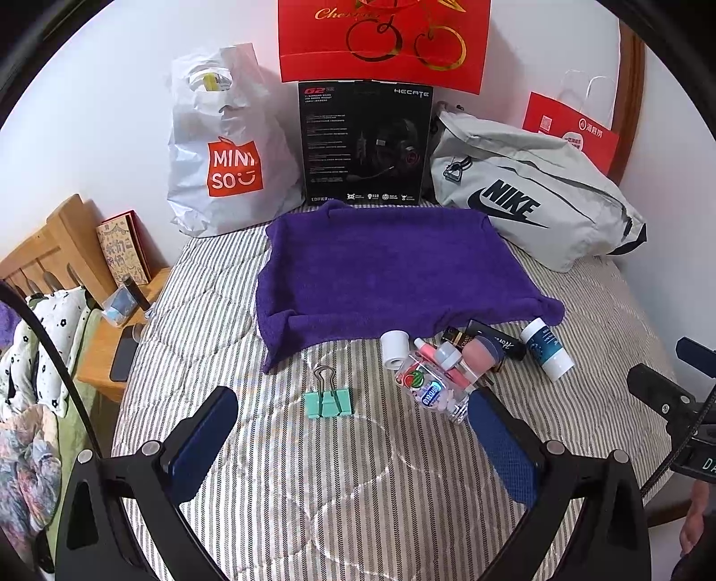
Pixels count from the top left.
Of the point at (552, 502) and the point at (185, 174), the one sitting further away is the point at (185, 174).
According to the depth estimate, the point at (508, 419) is 0.080 m from the camera.
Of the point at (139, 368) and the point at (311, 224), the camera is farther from the point at (311, 224).
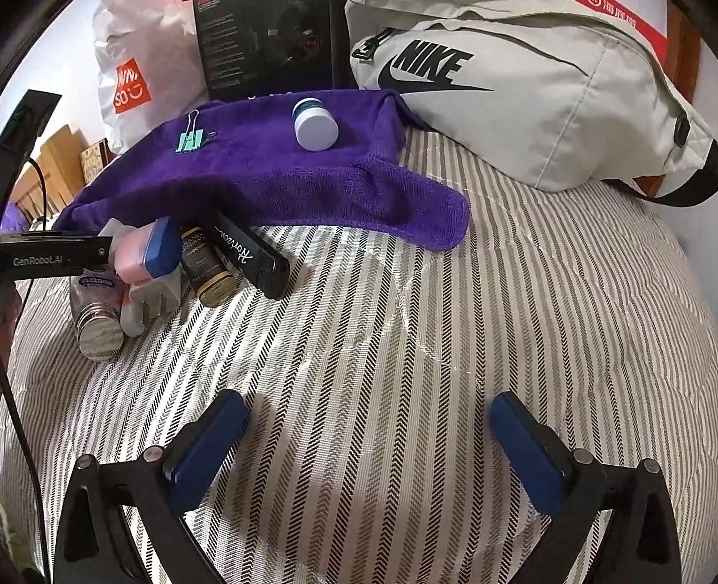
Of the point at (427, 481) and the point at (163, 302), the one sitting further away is the point at (163, 302).
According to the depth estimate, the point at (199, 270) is 0.145 m from the camera.
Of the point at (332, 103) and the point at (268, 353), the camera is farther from the point at (332, 103).
